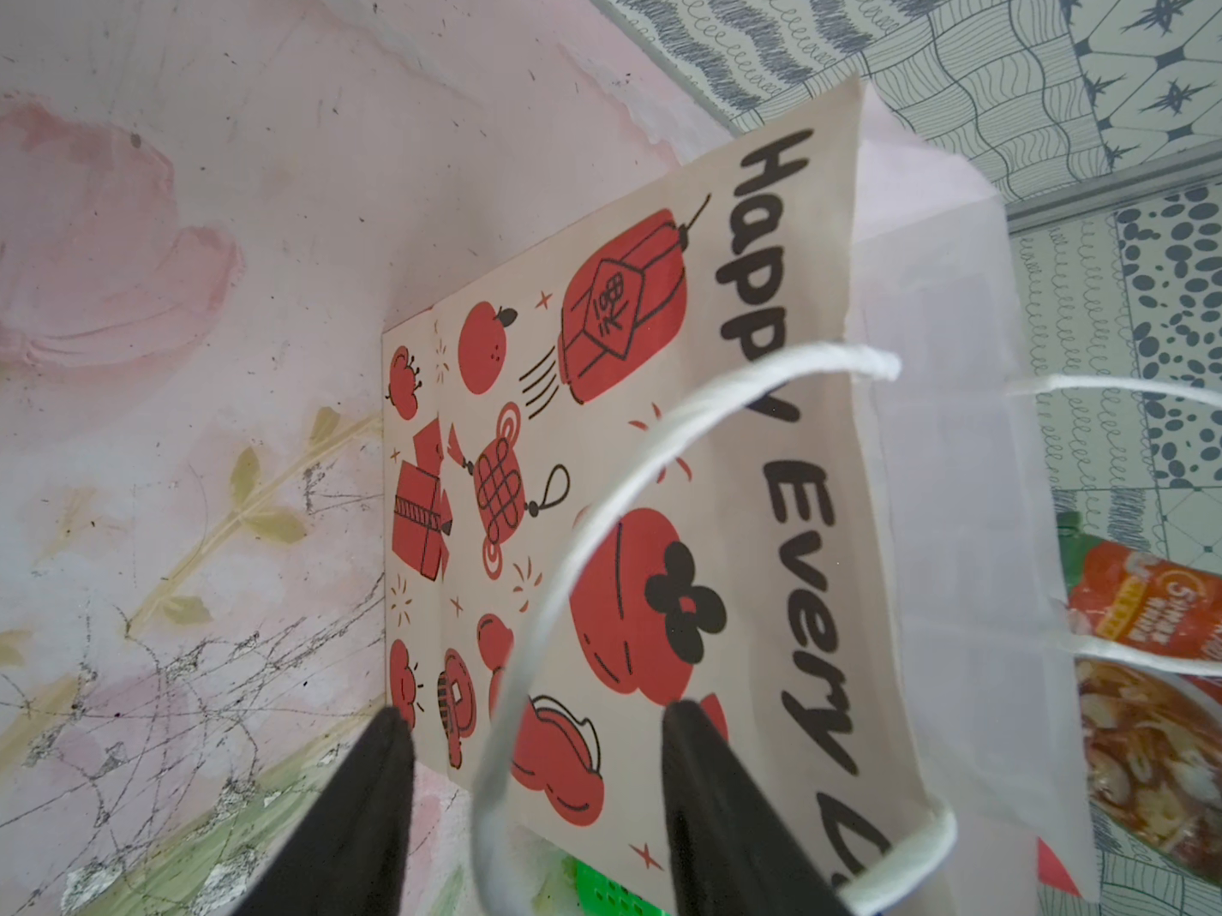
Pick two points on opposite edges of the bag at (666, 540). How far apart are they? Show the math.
Actual span: about 28.0 cm
Opposite edges: (388, 576), (1049, 492)
Apparent span = sqrt((1049 - 388)^2 + (576 - 492)^2) = 666 px
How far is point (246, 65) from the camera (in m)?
0.301
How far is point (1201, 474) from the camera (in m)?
0.607
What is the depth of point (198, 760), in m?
0.252
